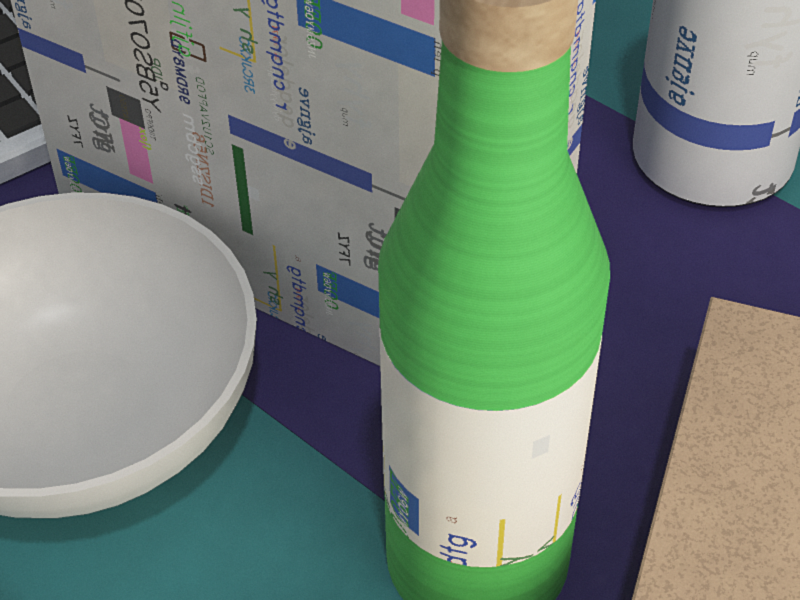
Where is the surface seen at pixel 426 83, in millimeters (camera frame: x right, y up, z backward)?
(8, 63, -428)

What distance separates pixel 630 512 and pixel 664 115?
0.162 metres

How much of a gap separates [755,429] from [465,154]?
171 mm

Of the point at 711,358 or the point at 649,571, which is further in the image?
the point at 711,358

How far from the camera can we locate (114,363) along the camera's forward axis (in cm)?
53.7

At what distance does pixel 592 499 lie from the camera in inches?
19.70

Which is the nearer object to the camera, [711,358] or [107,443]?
[711,358]

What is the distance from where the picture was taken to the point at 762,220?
1.930 feet

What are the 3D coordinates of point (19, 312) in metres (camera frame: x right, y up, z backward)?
(-0.140, -0.005, -0.544)

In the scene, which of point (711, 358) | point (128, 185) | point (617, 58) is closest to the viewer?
point (711, 358)

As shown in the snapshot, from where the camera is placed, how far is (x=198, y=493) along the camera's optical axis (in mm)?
504

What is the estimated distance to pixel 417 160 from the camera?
453 millimetres

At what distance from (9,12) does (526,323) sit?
387mm

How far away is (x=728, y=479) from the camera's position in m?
0.448

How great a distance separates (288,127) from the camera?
47.6 centimetres

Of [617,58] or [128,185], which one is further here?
[617,58]

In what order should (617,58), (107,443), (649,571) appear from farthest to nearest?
(617,58) → (107,443) → (649,571)

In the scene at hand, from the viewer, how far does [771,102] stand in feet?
1.801

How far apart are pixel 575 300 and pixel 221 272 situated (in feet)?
0.625

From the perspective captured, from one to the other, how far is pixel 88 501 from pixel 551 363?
16.5cm

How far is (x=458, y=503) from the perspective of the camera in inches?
16.31

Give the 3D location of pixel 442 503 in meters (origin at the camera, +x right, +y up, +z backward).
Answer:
(0.012, -0.057, -0.417)

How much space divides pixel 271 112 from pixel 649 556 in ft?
0.597
